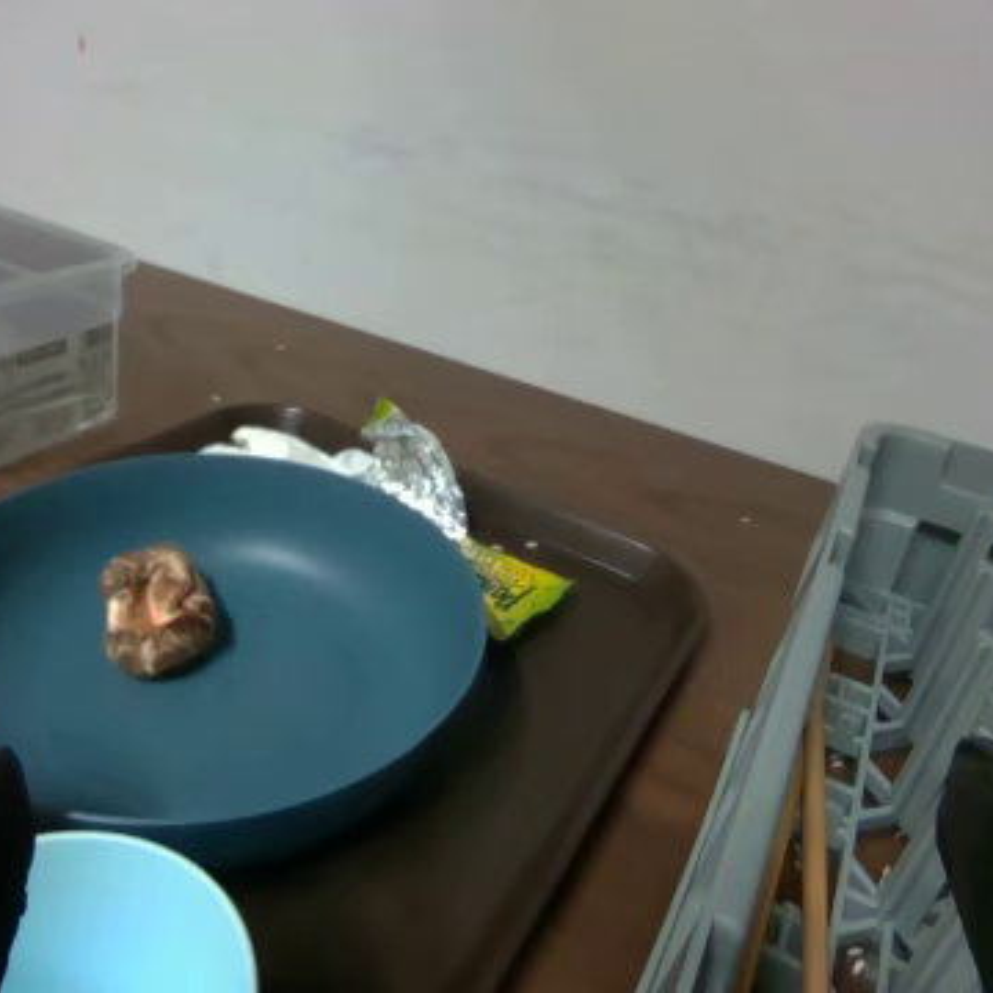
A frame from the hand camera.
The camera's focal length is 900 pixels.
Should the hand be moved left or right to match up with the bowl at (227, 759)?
left
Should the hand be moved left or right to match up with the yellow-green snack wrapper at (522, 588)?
right
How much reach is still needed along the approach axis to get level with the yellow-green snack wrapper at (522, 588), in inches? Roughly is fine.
12 in
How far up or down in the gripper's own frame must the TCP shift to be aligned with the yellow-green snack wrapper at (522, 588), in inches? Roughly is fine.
6 in down
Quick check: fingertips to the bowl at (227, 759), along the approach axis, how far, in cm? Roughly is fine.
17 cm
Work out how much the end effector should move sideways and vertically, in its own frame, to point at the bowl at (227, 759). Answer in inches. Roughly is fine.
4 in left, then 6 in down
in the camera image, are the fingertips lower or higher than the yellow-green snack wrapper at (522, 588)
lower
